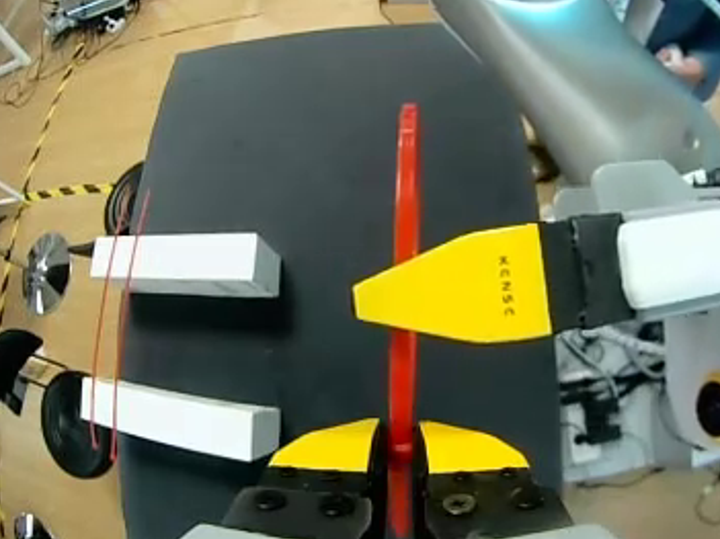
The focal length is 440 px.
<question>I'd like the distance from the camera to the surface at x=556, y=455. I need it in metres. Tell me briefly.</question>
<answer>The z-distance from the camera to the surface at x=556, y=455 is 0.530m.</answer>
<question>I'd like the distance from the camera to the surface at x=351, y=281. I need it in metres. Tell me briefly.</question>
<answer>The z-distance from the camera to the surface at x=351, y=281 is 0.633m.</answer>
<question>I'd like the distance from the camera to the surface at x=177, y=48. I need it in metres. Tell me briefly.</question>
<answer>The z-distance from the camera to the surface at x=177, y=48 is 1.882m.</answer>
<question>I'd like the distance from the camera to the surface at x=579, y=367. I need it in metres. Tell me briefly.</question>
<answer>The z-distance from the camera to the surface at x=579, y=367 is 1.150m.</answer>
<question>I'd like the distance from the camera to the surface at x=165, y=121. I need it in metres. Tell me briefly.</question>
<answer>The z-distance from the camera to the surface at x=165, y=121 is 0.762m.</answer>
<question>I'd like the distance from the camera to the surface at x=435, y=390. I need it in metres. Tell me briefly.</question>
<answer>The z-distance from the camera to the surface at x=435, y=390 is 0.579m.</answer>
